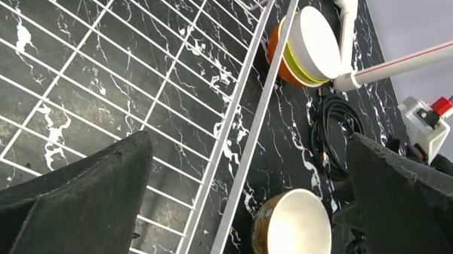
tool tip to the white bowl seen at column 311, row 40 along axis	26.3 centimeters
the white bowl seen at column 311, row 40 left/right of gripper	right
